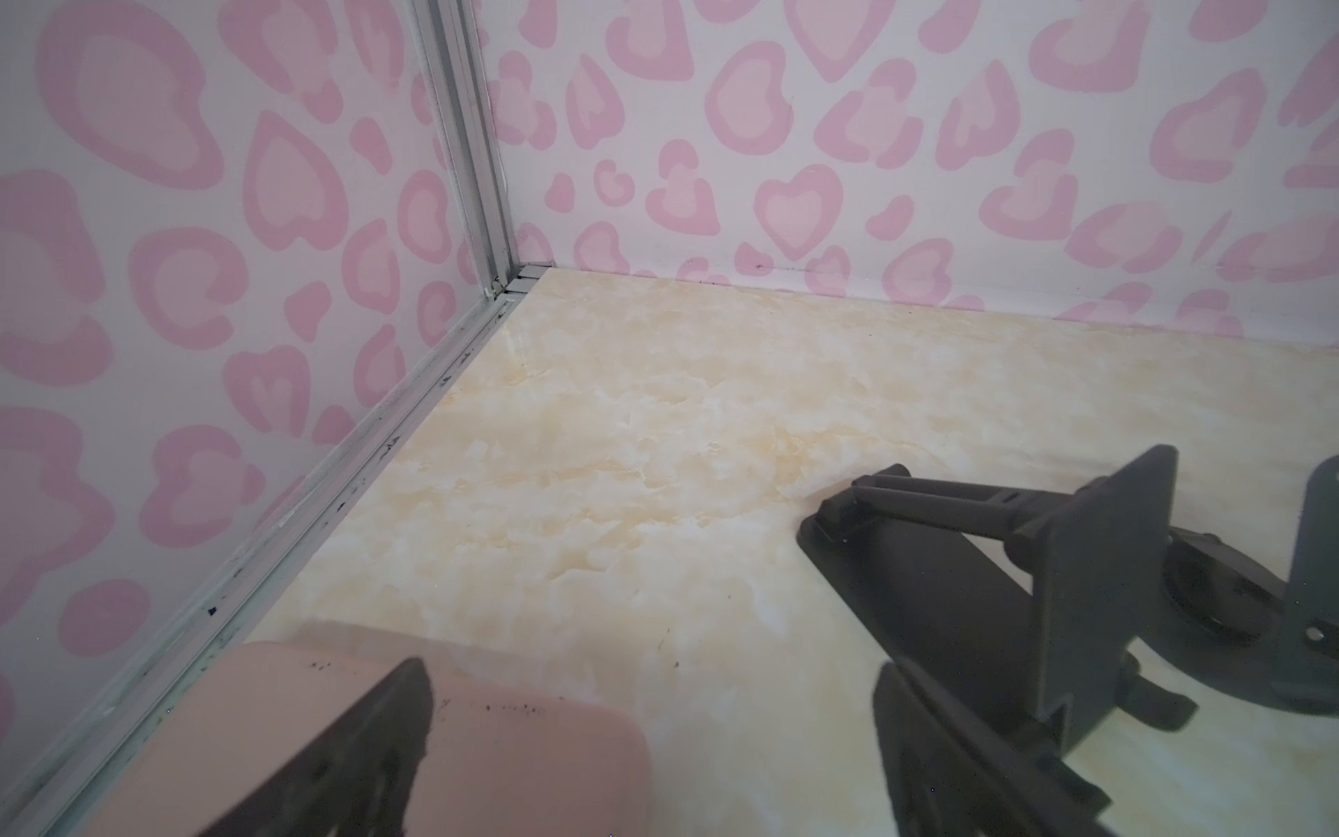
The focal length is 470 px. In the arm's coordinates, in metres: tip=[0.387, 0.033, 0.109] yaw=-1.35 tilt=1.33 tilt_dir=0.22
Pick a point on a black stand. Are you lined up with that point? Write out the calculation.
Black stand: pixel (1015, 593)
Where the gripper would land, going straight down: (648, 796)
Gap right in the image ≈ 0.167 m
Gap up in the image ≈ 0.072 m
Image right, in the arm's axes = (cos(yaw), sin(yaw)) = (cos(-1.35), sin(-1.35)) = (0.219, -0.976)
Image up, in the arm's axes = (-sin(yaw), cos(yaw)) = (0.976, 0.219)
Move = gap right × image right + gap up × image up = 0.167 × (0.219, -0.976) + 0.072 × (0.976, 0.219) = (0.107, -0.147) m
Goal = tip + move = (0.387, 0.033) + (0.107, -0.147) = (0.494, -0.114) m
Length of the move = √(0.107² + (-0.147)²) = 0.182 m
Lined up (within 0.02 m)? 0.182 ≥ 0.02, so no
